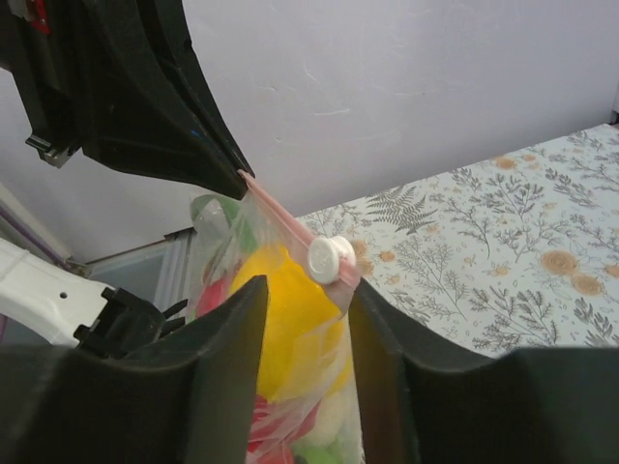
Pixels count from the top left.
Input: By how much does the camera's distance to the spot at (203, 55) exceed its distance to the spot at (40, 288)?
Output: About 17.1 centimeters.
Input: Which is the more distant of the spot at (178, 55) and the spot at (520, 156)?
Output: The spot at (520, 156).
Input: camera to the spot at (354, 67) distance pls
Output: About 55.7 centimeters.
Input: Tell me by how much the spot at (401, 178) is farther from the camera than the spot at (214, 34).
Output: About 18.3 centimeters.
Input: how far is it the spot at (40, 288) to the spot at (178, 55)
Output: About 29.1 centimeters.
